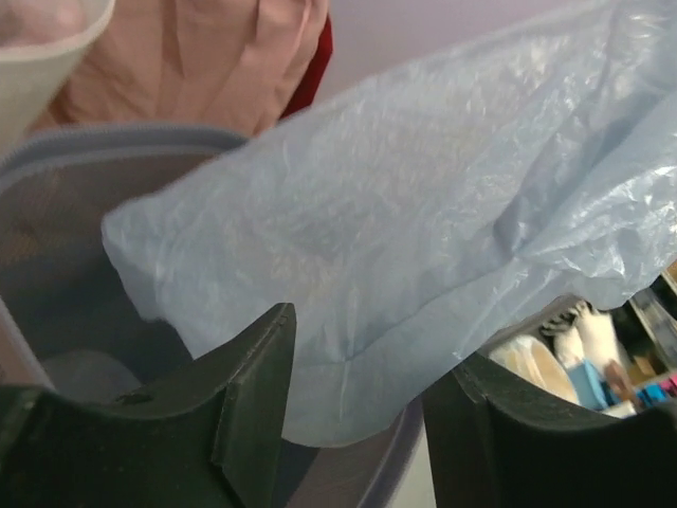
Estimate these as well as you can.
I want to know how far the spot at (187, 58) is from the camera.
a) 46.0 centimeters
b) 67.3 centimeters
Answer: a
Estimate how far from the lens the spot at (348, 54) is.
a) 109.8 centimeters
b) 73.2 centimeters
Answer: b
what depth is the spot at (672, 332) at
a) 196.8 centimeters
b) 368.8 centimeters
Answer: b
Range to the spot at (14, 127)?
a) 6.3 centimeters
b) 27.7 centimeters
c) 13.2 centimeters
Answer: b
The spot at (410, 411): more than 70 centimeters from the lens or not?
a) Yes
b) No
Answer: b
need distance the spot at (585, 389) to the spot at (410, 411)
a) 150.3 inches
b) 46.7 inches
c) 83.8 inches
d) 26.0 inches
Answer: a
